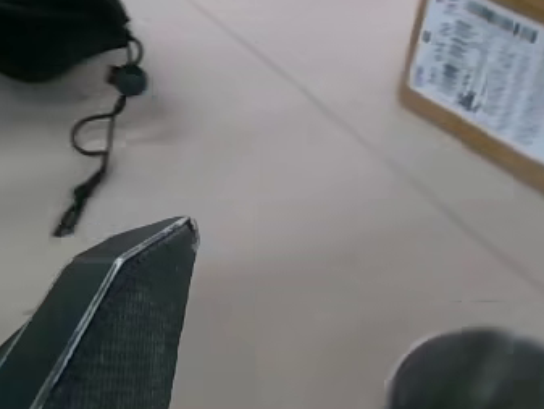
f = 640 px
(1) what depth is pixel 372,78 at
No need to be exact. Reply in plain English.
Solution: Roughly 16 inches.
(2) Pixel 486,261 or pixel 178,246, farther from camera? Reply in plain English.
Solution: I'd go with pixel 486,261.
(3) From this vantage point, how far off is pixel 58,131? No need to be exact. Reply in plain English.
Solution: Roughly 12 inches.
(4) how far away is pixel 496,15 from the camera in this shot
No need to be exact. Reply in plain English.
Solution: 13 inches from the camera.
(5) pixel 407,231 further than 7.2 inches from cam
Solution: yes
(6) How far apart, point to point, are pixel 108,31 and pixel 372,78? No need to be exact. Reply in plain English.
Solution: It's about 7 inches.
